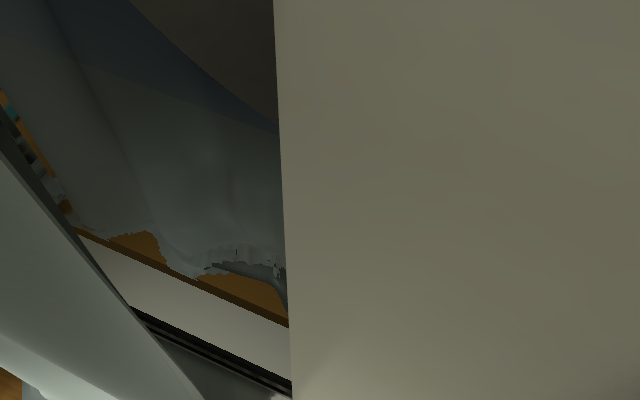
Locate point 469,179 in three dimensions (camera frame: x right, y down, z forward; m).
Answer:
(0.046, -0.006, 0.158)

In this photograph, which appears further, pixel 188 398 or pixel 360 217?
pixel 188 398

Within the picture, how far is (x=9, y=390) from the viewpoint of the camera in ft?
4.014

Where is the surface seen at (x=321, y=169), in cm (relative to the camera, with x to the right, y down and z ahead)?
(0.1, -1.1, 18.7)

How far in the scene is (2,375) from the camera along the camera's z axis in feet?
4.072

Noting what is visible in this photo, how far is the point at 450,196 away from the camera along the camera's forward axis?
0.552 feet

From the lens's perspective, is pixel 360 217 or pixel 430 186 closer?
pixel 430 186

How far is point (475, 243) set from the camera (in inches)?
7.23

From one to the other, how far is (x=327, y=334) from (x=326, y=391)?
157 millimetres

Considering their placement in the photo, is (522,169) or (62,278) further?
(62,278)

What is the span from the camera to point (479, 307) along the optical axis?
220 millimetres

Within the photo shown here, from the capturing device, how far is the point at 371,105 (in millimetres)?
150

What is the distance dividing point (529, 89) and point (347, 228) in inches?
4.15

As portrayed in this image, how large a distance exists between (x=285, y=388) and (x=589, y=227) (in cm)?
119.0

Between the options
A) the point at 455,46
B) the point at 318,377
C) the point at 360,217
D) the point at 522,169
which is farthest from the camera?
the point at 318,377

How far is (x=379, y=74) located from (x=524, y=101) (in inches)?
1.50

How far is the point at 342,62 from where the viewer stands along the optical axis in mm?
141

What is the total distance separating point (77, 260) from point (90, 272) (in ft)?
0.036

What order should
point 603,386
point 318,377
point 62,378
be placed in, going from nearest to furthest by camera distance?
point 603,386 < point 318,377 < point 62,378

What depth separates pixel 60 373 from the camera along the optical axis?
2.079 feet

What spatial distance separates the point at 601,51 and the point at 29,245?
0.833 feet

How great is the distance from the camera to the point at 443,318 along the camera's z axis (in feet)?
0.798

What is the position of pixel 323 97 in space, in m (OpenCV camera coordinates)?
(0.001, -0.031, 0.156)
